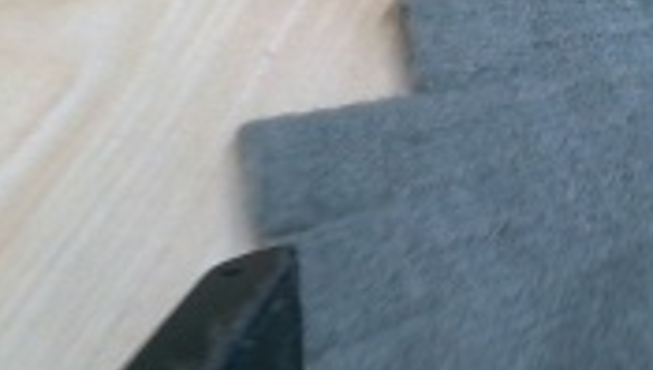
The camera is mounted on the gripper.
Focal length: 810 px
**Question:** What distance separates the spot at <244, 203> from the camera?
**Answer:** 6.2 in

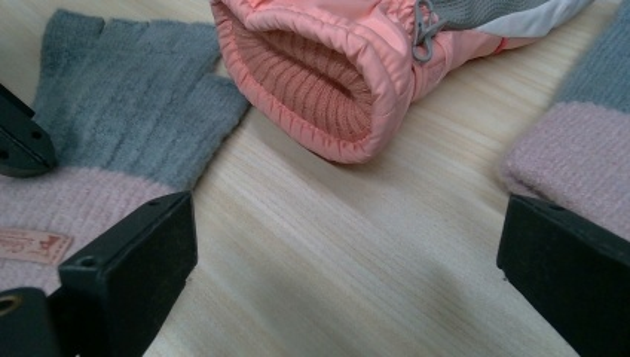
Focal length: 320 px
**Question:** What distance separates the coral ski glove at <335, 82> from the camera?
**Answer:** 4.9 in

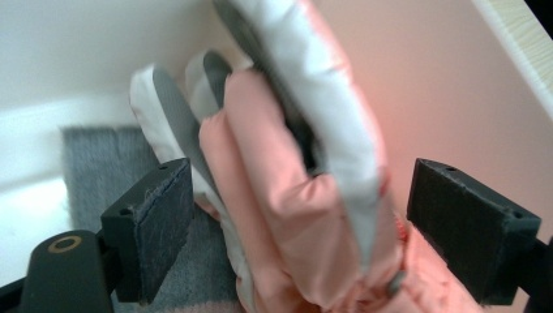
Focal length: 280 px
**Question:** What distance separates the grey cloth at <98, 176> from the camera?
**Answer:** 6.5 in

